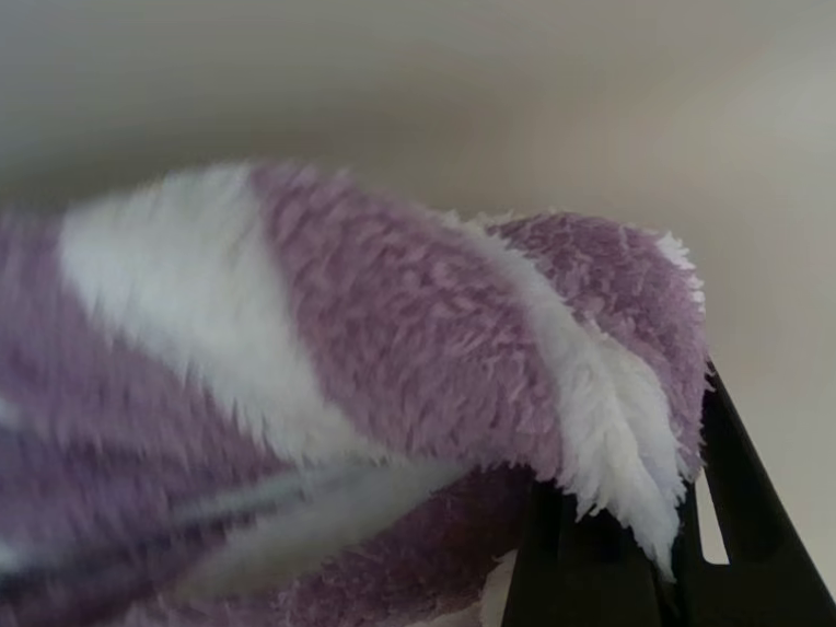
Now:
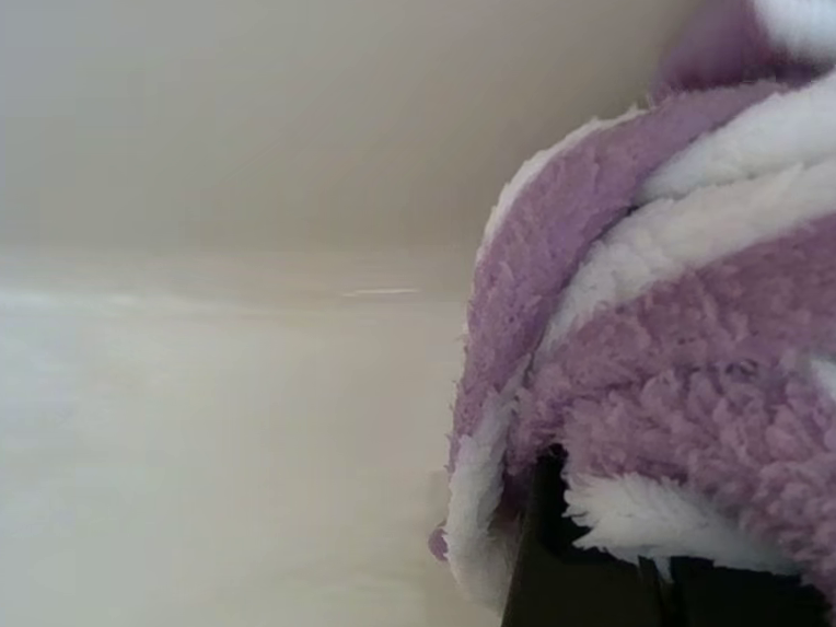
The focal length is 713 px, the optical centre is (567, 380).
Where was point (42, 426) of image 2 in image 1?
out of view
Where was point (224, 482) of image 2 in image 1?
out of view
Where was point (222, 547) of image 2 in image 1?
out of view
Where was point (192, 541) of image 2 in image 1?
out of view
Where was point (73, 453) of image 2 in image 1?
out of view
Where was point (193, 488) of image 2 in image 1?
out of view
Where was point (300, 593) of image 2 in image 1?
out of view
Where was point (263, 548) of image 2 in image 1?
out of view
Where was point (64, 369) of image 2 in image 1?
out of view
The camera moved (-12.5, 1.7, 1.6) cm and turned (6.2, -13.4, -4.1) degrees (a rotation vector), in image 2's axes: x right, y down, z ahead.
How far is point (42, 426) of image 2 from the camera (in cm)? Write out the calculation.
Same point in image 1: out of view, so can't triangulate
Depth ≈ 18.2 cm
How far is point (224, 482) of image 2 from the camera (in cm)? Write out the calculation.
Same point in image 1: out of view, so can't triangulate
Depth ≈ 18.4 cm
